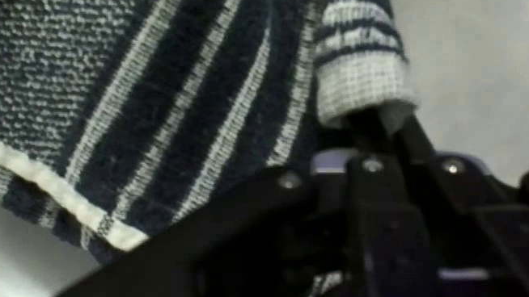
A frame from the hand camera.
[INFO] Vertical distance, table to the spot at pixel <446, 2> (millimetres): 0
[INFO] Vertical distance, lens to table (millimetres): 259
